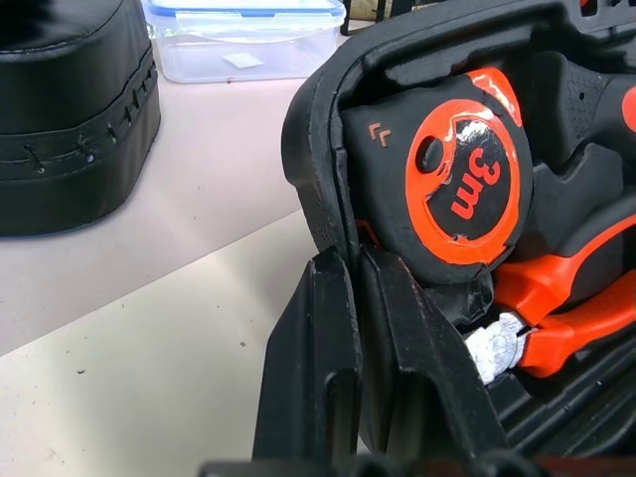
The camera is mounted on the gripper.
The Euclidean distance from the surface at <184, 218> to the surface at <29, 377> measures 11.2cm.
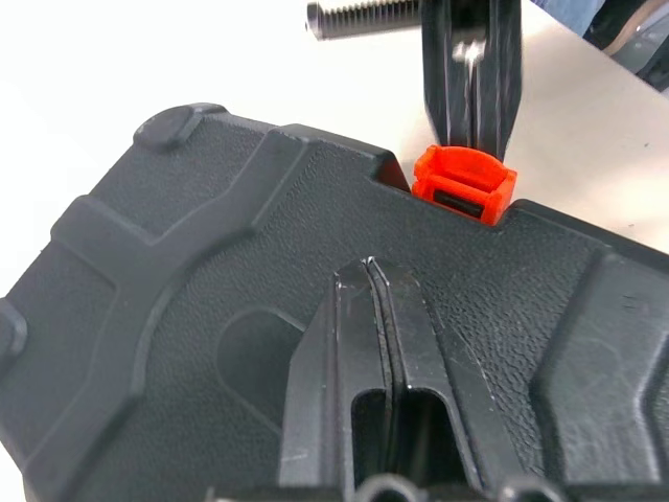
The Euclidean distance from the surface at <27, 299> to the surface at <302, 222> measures 11.4cm.
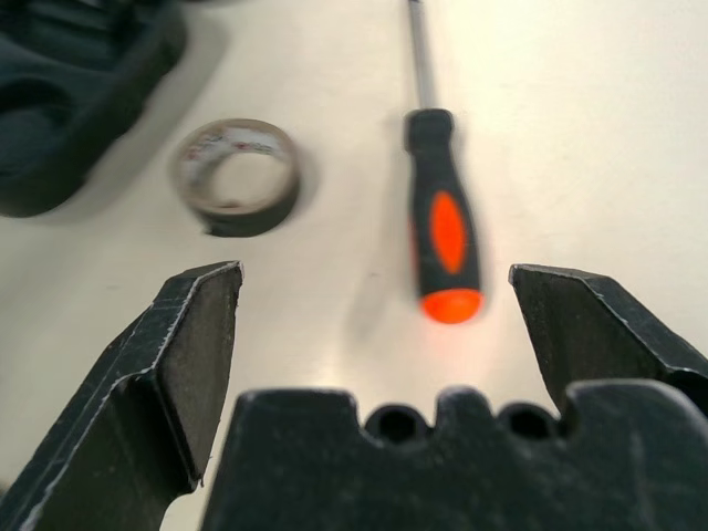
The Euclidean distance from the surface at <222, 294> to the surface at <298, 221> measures 9.5cm.
